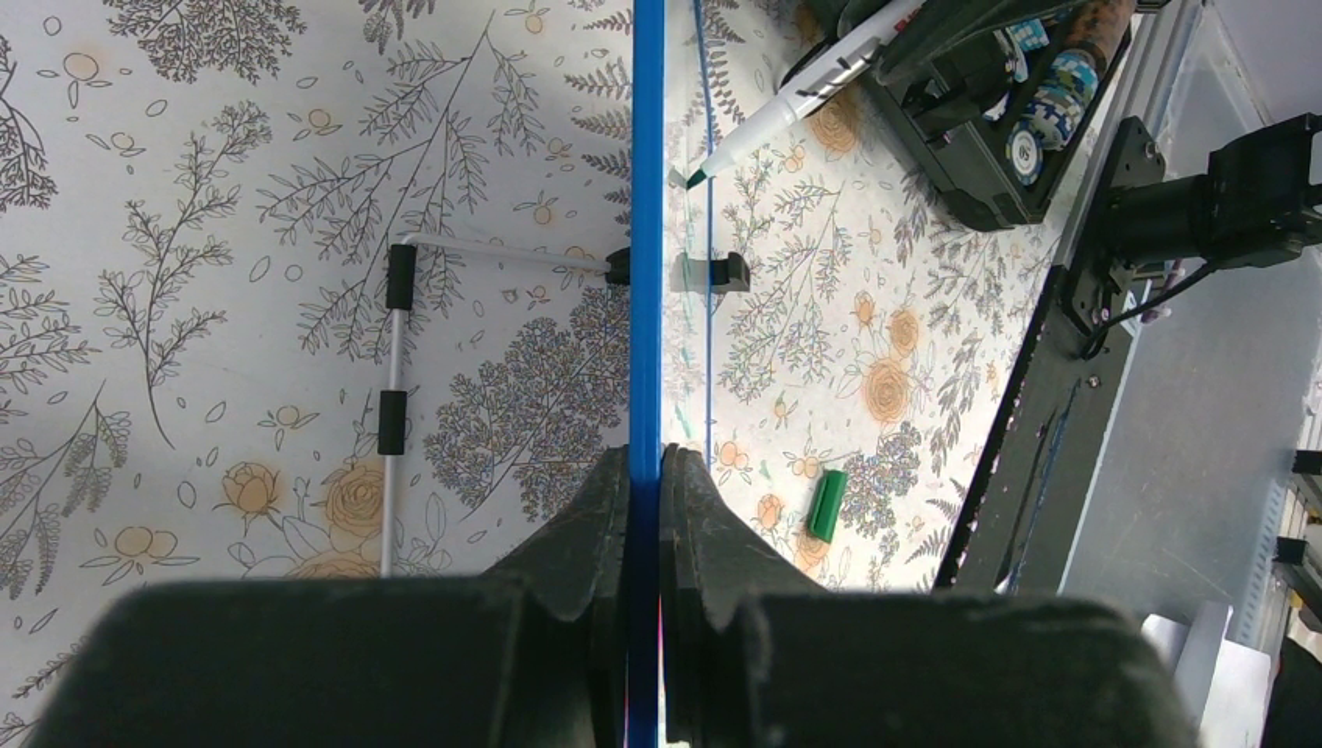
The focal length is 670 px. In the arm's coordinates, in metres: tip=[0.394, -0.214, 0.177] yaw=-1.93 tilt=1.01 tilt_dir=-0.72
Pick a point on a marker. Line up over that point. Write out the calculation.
Marker: at (809, 89)
Going straight down, the gripper lands at: (471, 437)
Gap right in the image ≈ 0.050 m
Gap up in the image ≈ 0.099 m
Image right, in the arm's axes = (cos(yaw), sin(yaw)) = (cos(-1.93), sin(-1.93)) = (-0.352, -0.936)
Image up, in the arm's axes = (-sin(yaw), cos(yaw)) = (0.936, -0.352)
Move = gap right * image right + gap up * image up = 0.050 * (-0.352, -0.936) + 0.099 * (0.936, -0.352) = (0.075, -0.082) m
New position = tip + move = (0.394, -0.214) + (0.075, -0.082) = (0.469, -0.296) m
Length of the move = sqrt(0.075^2 + (-0.082)^2) = 0.111 m
Lined up before moving (within 0.02 m)? 0.111 >= 0.02, so no
